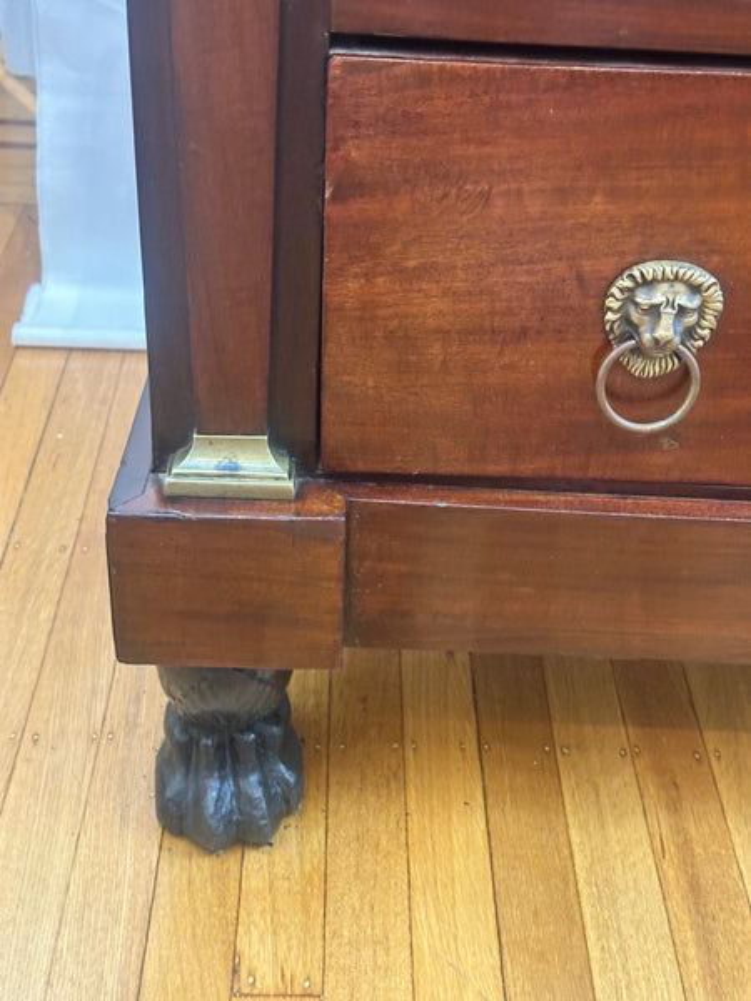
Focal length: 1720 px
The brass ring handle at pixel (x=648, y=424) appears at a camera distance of ninety-six centimetres.
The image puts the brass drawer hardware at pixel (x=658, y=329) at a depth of ninety-two centimetres.
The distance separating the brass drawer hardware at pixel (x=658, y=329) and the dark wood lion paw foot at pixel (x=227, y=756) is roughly forty-three centimetres.
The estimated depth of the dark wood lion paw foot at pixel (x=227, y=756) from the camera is one hundred fifteen centimetres.
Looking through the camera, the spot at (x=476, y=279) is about ninety-two centimetres away.
